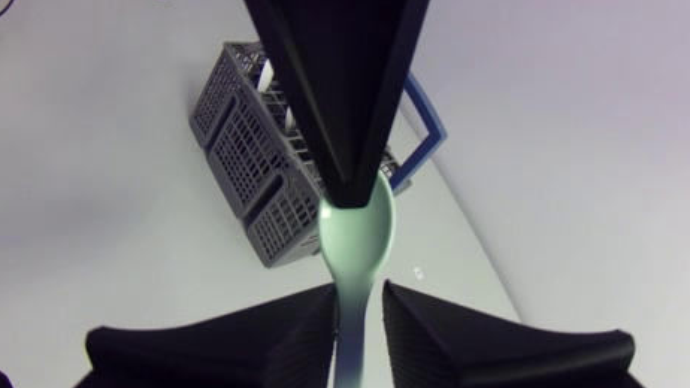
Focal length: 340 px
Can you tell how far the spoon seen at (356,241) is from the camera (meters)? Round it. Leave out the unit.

0.10

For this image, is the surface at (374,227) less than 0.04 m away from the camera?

No

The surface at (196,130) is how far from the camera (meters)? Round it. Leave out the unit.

0.37

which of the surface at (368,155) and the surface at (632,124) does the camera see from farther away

surface at (632,124)

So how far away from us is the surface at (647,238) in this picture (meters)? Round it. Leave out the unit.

0.45

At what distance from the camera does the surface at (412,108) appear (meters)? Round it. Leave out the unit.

0.81

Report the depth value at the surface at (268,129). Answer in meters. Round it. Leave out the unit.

0.29

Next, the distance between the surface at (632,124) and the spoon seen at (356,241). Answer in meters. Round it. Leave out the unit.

0.66

